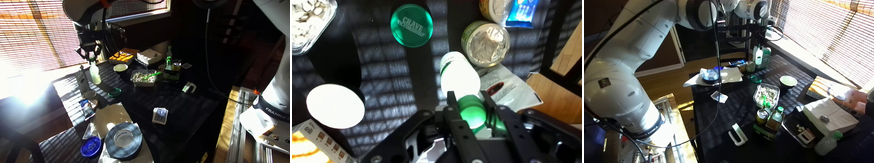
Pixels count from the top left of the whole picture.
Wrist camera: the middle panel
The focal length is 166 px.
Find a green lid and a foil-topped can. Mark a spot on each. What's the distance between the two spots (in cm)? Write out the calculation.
Green lid: at (411, 25), depth ≈ 35.0 cm
Foil-topped can: at (489, 45), depth ≈ 32.2 cm
Offset in the image plane ≈ 16.1 cm
Depth offset = 35.0 − 32.2 = 2.8 cm
Straight-line distance = √(offset in the image plane² + depth offset²) = √(16.1² + 2.8²) = 16.3 cm
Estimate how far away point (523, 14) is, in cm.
28.6
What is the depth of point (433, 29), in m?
0.362
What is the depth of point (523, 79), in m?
0.439
